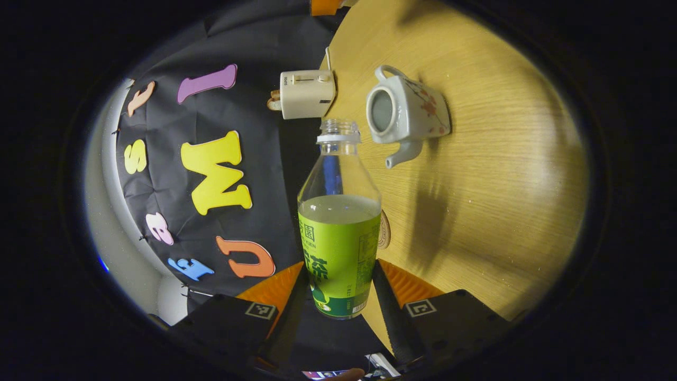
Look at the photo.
How far apart are point (360, 264) and point (474, 234) in real space, point to point, in inches? Reply in plain English. Answer: Just about 4.1 inches.
Find the real distance, not the image one, between point (215, 232) and point (310, 71). Answer in inches. Reply in plain English. Answer: 31.1 inches or so.
Estimate the camera's range to point (474, 234). Answer in inches. Reply in plain English. Answer: 4.2 inches, roughly.
Please determine how far apart point (361, 279) and point (285, 225) are. Answer in inches. Reply in plain English. Answer: roughly 23.5 inches
Please report the distance between the lens and point (310, 71). Answer in inches. Reply in plain English. Answer: Estimated at 12.6 inches.
What's the depth to point (285, 225), in inches? Reply in plain English. Answer: It's 25.7 inches away.
